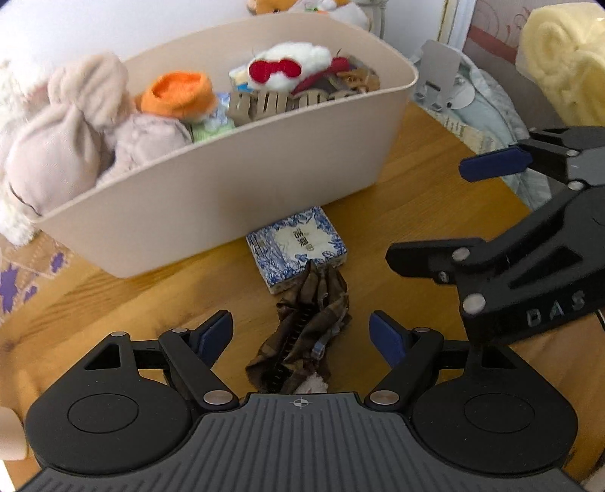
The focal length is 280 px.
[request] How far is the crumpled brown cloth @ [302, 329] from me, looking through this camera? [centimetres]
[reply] approximately 15.7 cm
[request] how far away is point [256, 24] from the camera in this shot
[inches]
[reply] approximately 9.2 in
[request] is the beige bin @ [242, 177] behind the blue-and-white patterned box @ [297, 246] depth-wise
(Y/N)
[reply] N
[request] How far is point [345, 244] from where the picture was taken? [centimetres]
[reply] approximately 23.2 cm
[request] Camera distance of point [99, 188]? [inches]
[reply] approximately 4.5 in
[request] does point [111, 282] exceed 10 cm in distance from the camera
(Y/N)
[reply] Y
